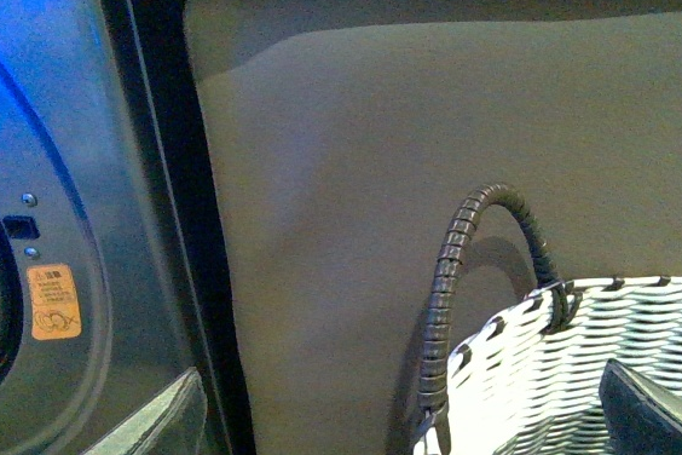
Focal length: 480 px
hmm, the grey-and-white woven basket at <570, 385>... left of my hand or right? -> right
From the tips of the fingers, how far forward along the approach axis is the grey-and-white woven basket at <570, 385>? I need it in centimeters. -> 17.4 centimeters
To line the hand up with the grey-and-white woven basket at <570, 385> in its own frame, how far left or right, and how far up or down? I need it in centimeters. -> 14.4 centimeters to the right and 16.9 centimeters down
